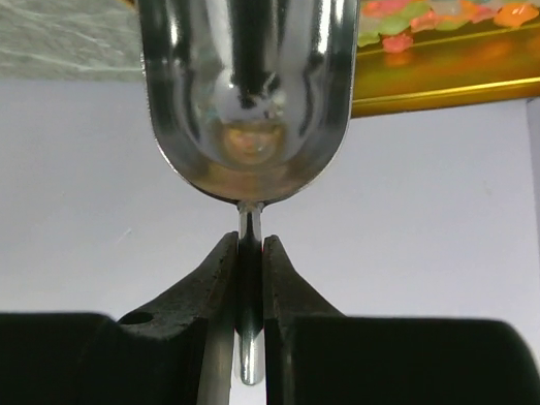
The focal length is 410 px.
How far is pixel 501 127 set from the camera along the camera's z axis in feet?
1.584

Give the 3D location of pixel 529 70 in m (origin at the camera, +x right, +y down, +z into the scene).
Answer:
(0.170, -0.087, 0.263)

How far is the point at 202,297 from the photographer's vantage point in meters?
0.088

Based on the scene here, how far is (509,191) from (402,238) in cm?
14.9

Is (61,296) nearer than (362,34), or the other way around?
(362,34)

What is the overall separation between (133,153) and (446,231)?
1.161 feet

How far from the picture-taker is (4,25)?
0.819 feet

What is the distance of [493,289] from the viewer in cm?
47.1

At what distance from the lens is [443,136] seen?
46.8 centimetres

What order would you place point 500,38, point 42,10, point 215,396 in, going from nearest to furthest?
point 215,396
point 42,10
point 500,38

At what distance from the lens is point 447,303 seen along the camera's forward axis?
46.0 centimetres

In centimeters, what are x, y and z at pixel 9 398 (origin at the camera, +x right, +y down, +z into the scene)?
(-2.0, 1.5, 3.1)

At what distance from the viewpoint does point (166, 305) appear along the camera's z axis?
8.3cm

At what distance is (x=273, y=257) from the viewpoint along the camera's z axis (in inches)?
4.55

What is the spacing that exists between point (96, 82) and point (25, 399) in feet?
1.266

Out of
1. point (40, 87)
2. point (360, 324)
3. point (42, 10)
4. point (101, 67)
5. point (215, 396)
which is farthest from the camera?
point (40, 87)

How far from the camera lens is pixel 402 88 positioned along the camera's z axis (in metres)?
0.295

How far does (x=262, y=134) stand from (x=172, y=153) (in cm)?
2.4

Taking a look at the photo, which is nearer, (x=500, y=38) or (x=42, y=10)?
(x=42, y=10)

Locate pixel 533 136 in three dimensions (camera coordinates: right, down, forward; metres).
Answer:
(0.317, -0.079, 0.485)

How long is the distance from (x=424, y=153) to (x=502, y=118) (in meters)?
0.114

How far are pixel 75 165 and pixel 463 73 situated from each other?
0.351 meters

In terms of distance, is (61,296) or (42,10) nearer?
(42,10)
